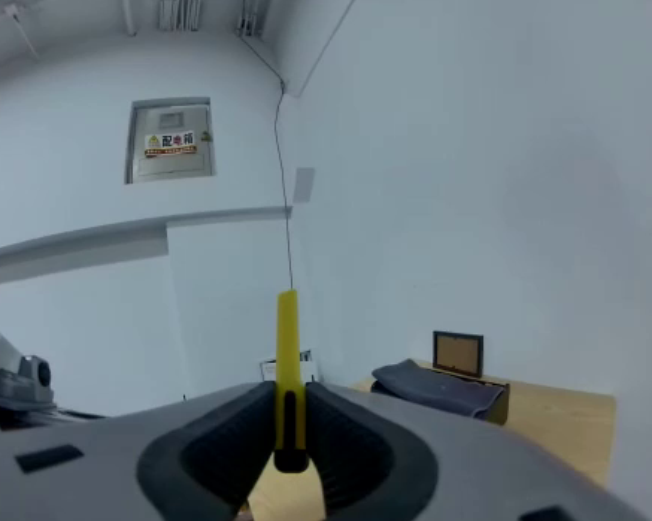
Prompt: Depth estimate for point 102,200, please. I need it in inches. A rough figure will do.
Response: 29 in.

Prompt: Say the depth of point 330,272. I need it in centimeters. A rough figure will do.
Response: Depth: 111 cm.

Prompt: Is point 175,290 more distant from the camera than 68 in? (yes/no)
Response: no

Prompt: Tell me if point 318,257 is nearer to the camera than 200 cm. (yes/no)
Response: yes

